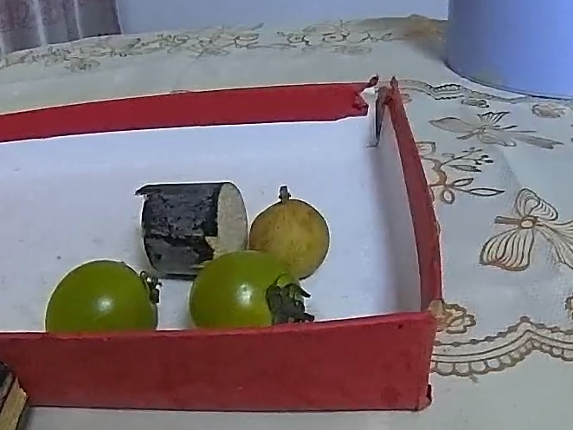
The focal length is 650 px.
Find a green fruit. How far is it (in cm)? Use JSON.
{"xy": [241, 288], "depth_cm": 18.8}
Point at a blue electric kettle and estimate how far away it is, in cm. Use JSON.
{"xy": [553, 9], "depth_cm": 37.3}
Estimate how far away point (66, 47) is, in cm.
60.9
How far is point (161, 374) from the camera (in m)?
0.175
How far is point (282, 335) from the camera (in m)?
0.164
